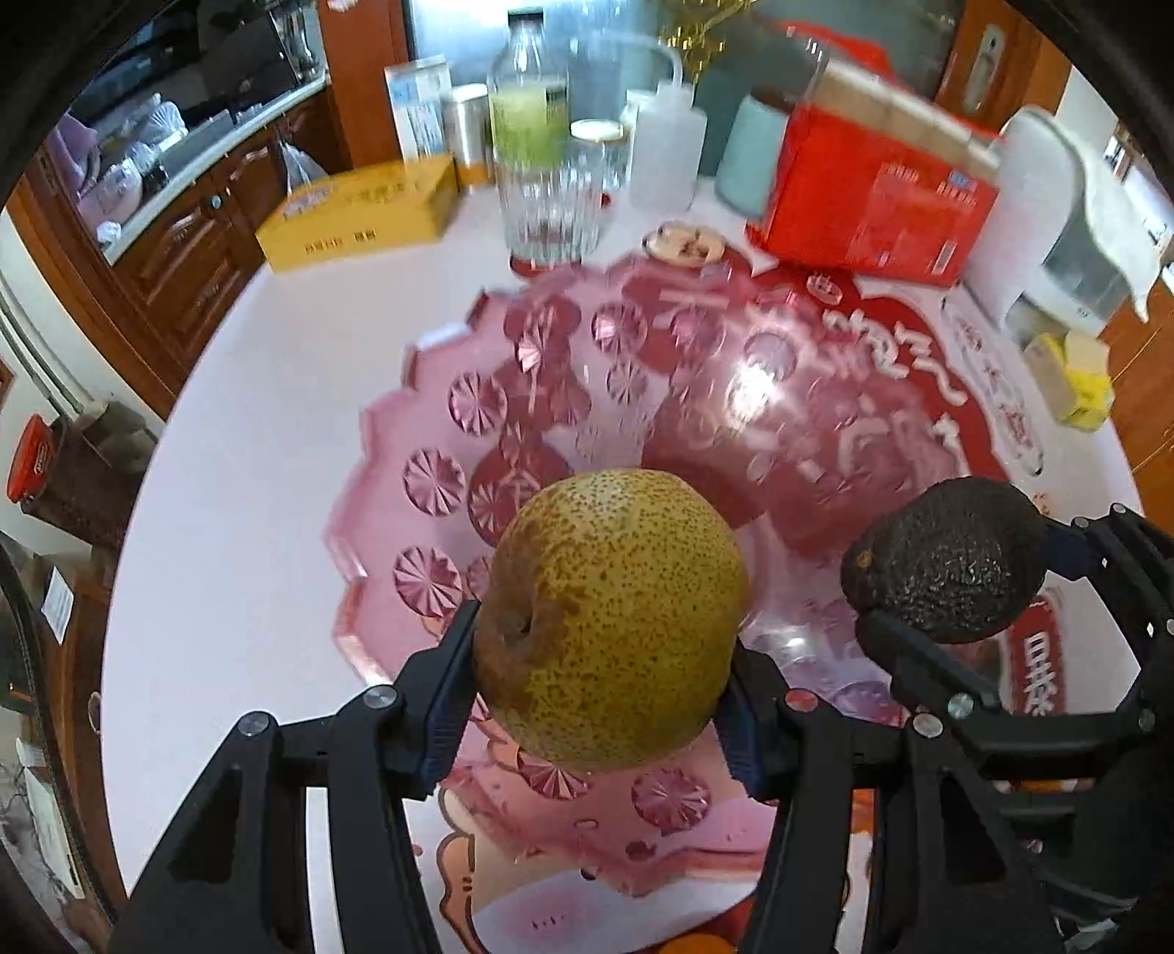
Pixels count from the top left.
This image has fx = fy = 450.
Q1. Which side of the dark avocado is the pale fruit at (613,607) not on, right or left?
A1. Right

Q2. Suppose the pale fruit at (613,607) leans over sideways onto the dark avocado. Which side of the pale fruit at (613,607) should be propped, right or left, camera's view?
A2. Right

